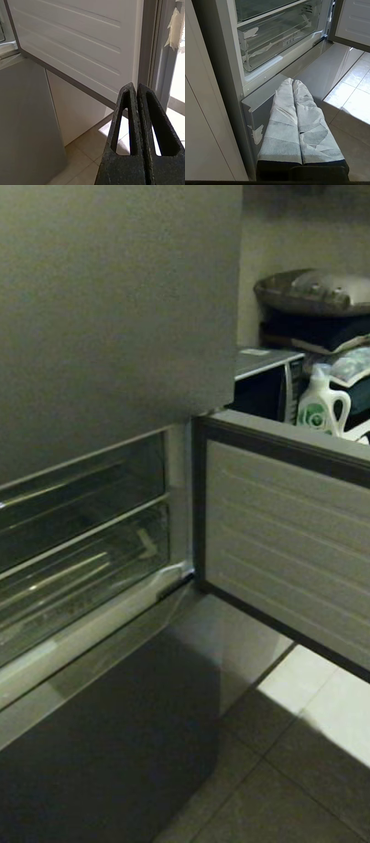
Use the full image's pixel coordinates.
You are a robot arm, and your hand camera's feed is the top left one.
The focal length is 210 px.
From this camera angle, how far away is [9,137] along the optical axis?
87.7 cm

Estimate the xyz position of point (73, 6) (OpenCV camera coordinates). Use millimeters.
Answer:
(-37, -176, 447)

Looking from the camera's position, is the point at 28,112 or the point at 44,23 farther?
the point at 28,112

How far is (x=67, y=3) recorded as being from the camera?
460mm

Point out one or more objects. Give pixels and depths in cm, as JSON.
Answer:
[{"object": "open fridge door", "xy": [70, 27], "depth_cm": 48.7}]

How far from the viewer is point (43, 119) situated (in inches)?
37.71

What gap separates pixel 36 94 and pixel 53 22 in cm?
40.8

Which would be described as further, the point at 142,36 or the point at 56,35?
the point at 56,35

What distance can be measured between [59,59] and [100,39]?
0.184 m

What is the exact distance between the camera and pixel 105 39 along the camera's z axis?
42.5 cm

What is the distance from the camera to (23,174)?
3.326 feet

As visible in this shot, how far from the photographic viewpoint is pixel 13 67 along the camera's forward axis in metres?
0.774

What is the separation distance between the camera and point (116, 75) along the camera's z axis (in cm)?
45.1

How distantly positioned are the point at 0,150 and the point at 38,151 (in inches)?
7.25

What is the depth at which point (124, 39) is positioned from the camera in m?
0.389

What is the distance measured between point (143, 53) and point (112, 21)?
80 mm

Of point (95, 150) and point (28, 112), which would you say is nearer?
point (28, 112)

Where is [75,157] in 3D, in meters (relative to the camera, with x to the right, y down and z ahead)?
(-0.095, 0.382, 1.268)
